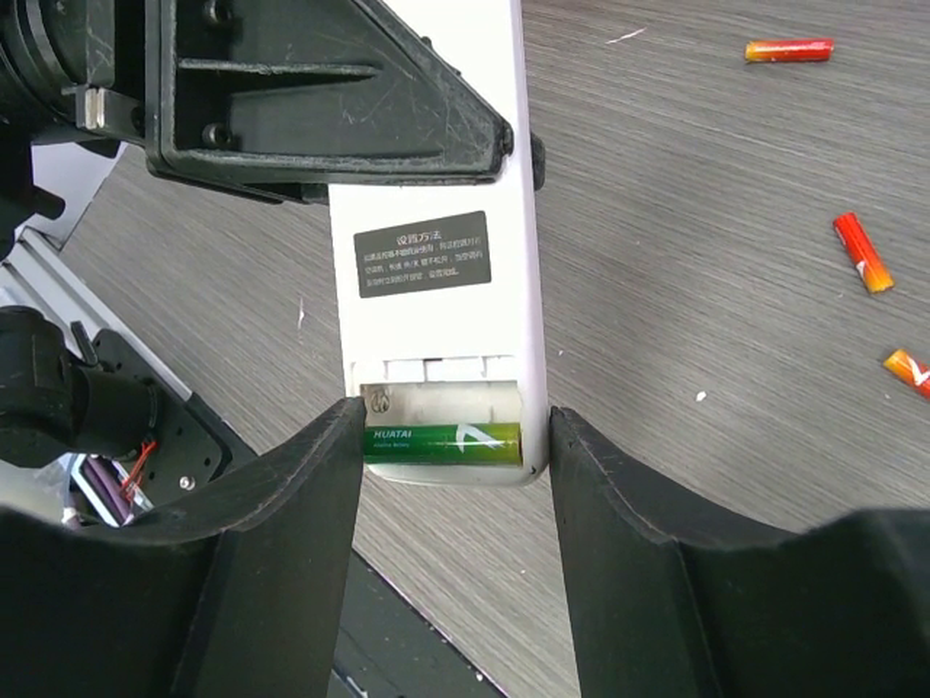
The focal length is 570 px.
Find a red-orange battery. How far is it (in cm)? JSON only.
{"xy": [876, 277], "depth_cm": 26.9}
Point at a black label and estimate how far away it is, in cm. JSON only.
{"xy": [441, 253], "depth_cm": 13.7}
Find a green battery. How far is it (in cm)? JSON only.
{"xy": [438, 444], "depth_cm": 14.0}
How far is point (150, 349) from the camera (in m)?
0.474
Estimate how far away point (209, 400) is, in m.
0.433
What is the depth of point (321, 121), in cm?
13.4
